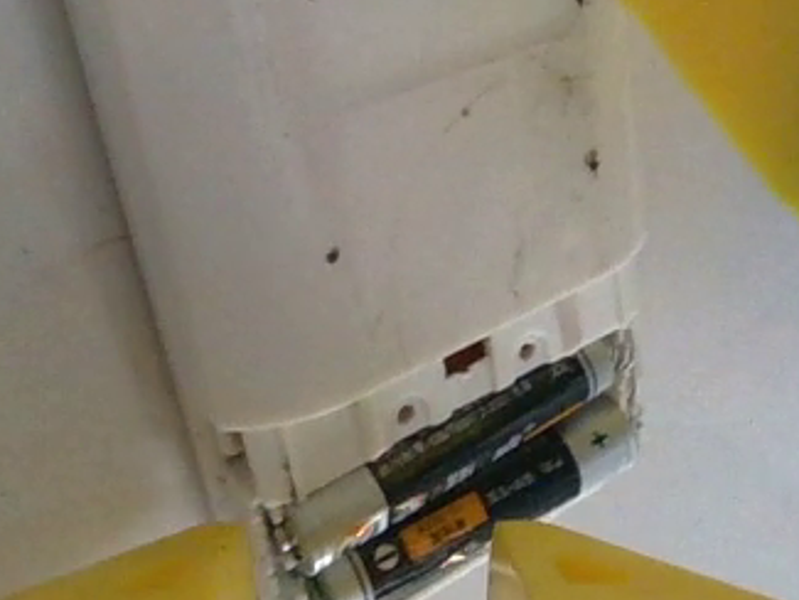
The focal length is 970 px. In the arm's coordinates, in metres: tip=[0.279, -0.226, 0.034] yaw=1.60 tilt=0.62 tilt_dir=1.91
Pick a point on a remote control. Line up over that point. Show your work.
Remote control: pixel (355, 114)
Spot straight below the gripper: (349, 550)
Gap right in the image: about -0.002 m
Gap up in the image: about 0.045 m
Image right, in the arm's axes = (cos(yaw), sin(yaw)) = (cos(1.60), sin(1.60)) = (-0.029, 1.000)
Image up, in the arm's axes = (-sin(yaw), cos(yaw)) = (-1.000, -0.029)
Move = gap right * image right + gap up * image up = -0.002 * (-0.029, 1.000) + 0.045 * (-1.000, -0.029) = (-0.045, -0.003) m
Goal = tip + move = (0.279, -0.226) + (-0.045, -0.003) = (0.234, -0.229) m
Distance to move = sqrt((-0.045)^2 + (-0.003)^2) = 0.045 m
Lined up already (within 0.02 m)? 0.045 >= 0.02, so no
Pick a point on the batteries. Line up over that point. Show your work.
Batteries: pixel (465, 483)
Spot straight below the gripper: (349, 550)
Gap right in the image: about 0.015 m
Gap up in the image: about 0.003 m
Image right, in the arm's axes = (cos(yaw), sin(yaw)) = (cos(1.60), sin(1.60)) = (-0.029, 1.000)
Image up, in the arm's axes = (-sin(yaw), cos(yaw)) = (-1.000, -0.029)
Move = gap right * image right + gap up * image up = 0.015 * (-0.029, 1.000) + 0.003 * (-1.000, -0.029) = (-0.003, 0.015) m
Goal = tip + move = (0.279, -0.226) + (-0.003, 0.015) = (0.276, -0.211) m
Distance to move = sqrt((-0.003)^2 + 0.015^2) = 0.015 m
Lined up already (within 0.02 m)? 0.015 < 0.02, so yes
